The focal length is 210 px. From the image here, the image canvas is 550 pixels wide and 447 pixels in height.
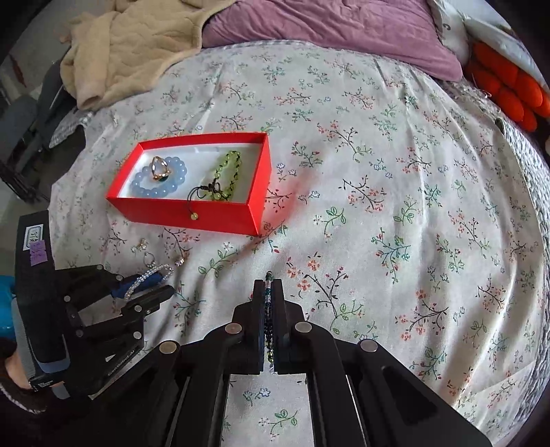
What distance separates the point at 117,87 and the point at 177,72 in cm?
25.8

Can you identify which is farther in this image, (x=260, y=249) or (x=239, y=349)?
(x=260, y=249)

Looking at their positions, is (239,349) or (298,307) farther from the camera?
(298,307)

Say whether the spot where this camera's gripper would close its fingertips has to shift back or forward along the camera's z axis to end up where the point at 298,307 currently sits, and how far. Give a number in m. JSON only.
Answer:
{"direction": "back", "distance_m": 0.032}

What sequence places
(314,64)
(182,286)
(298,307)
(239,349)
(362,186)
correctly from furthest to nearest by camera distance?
(314,64) → (362,186) → (182,286) → (298,307) → (239,349)

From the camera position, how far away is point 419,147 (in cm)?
23.8

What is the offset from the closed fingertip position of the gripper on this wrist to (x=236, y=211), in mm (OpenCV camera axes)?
(-29, -54, 50)

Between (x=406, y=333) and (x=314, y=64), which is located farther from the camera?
(x=314, y=64)

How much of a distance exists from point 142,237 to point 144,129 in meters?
0.245

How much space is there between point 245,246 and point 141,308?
0.120 m

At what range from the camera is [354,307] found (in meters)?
0.175

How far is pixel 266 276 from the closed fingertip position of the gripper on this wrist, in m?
0.069

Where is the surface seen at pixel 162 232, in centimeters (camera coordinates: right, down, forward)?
(-12.7, 0.0, 23.0)

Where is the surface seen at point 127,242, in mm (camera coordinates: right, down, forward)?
(-185, 13, 231)

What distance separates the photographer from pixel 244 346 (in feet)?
0.240

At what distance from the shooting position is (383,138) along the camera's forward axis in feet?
0.827

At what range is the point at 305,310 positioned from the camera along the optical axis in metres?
0.180

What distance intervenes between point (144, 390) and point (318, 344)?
65mm

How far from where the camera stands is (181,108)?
1.118 ft

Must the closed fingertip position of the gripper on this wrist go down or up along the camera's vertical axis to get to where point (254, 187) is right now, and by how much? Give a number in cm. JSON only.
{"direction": "up", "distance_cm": 7.5}

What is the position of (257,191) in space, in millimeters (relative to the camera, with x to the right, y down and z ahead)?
(-11, -38, 192)

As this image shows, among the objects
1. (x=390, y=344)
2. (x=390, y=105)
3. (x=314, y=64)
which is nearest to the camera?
(x=390, y=344)

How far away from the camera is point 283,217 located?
21.7 cm

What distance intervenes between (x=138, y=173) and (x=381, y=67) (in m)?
0.490

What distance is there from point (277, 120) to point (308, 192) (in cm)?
14.3

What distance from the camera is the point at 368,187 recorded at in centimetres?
22.7

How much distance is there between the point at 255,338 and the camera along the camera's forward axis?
0.251ft
